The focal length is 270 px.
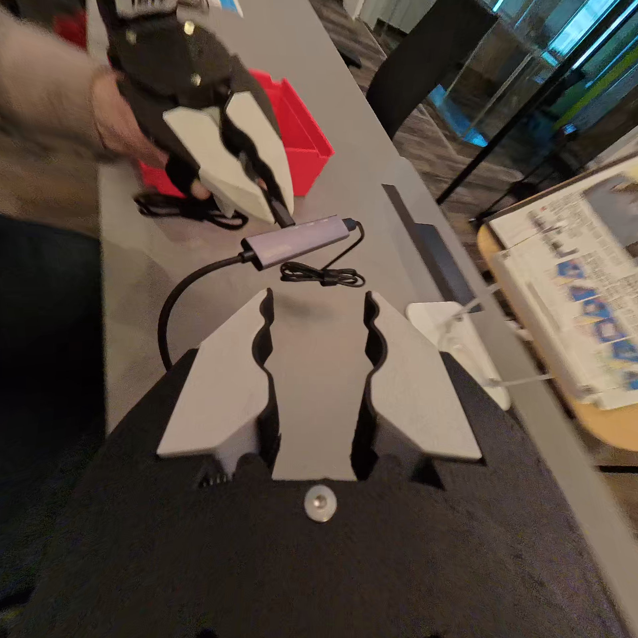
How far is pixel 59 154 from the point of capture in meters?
1.130

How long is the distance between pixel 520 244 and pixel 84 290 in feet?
1.958

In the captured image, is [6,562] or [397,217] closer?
[6,562]

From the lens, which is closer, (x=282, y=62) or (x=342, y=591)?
(x=342, y=591)

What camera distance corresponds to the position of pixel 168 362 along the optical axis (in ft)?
0.788

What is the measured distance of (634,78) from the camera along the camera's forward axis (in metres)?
3.421

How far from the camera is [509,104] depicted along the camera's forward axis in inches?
138.94

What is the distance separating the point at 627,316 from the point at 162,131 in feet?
1.670

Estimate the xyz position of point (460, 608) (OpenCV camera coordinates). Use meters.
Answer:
(0.020, 0.042, 0.039)

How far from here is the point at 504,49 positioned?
12.766 feet

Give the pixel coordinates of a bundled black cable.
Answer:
(324, 276)

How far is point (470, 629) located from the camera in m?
0.037

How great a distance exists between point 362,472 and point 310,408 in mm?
102

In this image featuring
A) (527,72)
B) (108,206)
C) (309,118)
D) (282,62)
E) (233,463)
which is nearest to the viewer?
(233,463)

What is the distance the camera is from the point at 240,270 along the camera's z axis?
15.93 inches

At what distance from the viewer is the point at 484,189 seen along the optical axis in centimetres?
287.8

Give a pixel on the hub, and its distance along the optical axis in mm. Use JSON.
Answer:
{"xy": [297, 241], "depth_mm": 183}

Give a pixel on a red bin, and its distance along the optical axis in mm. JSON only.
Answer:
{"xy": [300, 138], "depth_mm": 520}

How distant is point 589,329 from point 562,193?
0.197 metres

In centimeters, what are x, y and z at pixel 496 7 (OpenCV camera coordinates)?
(256.3, -448.3, 385.6)
